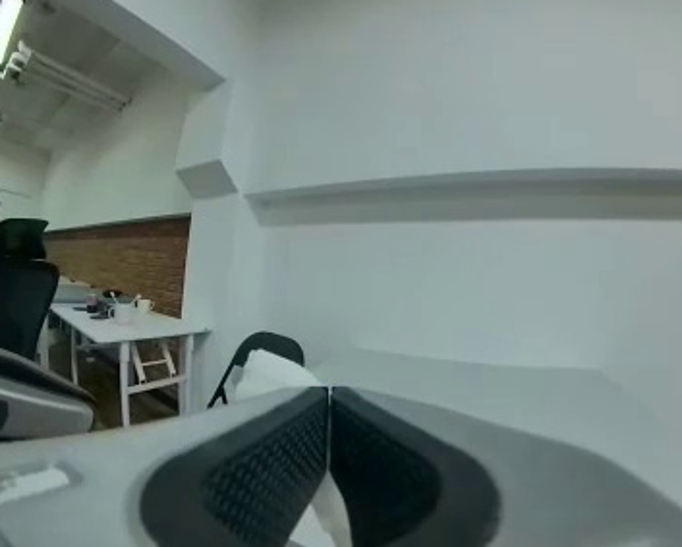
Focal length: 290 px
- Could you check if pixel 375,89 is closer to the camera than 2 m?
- Yes
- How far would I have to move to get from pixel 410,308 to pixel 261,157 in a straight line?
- 1.01 m
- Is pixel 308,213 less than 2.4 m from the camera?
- Yes
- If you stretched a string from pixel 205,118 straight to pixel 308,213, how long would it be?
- 0.78 m
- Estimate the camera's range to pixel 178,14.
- 1.01 m
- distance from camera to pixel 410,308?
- 1.19 m
